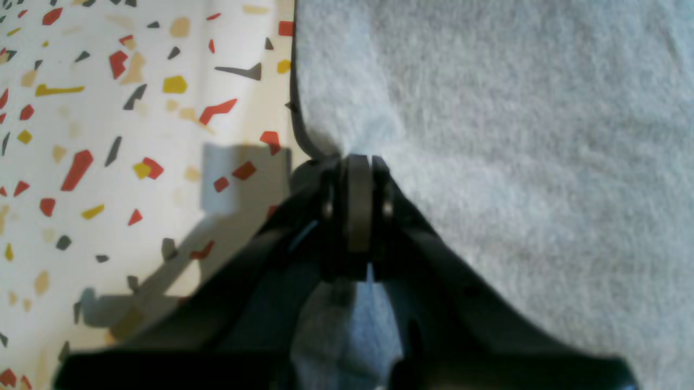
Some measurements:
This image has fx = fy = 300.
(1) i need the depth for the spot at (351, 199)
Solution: The spot at (351, 199) appears at a camera distance of 93 mm.
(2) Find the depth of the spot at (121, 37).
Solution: Seen from the camera, the spot at (121, 37) lies at a depth of 150 mm.
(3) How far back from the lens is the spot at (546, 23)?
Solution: The estimated depth of the spot at (546, 23) from the camera is 152 mm.
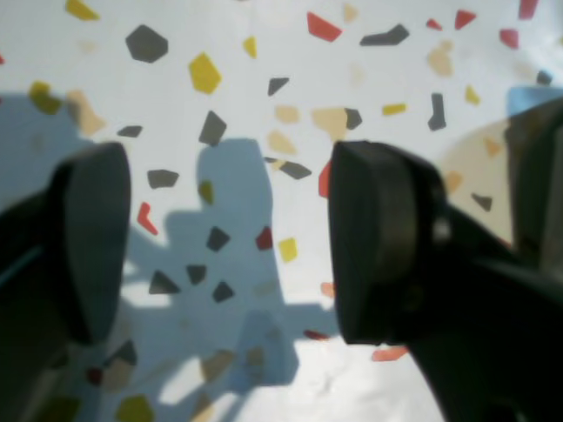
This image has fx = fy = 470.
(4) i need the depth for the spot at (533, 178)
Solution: The spot at (533, 178) appears at a camera distance of 186 mm.
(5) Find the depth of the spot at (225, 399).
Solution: Seen from the camera, the spot at (225, 399) lies at a depth of 159 mm.
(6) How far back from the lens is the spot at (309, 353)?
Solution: The estimated depth of the spot at (309, 353) from the camera is 166 mm.
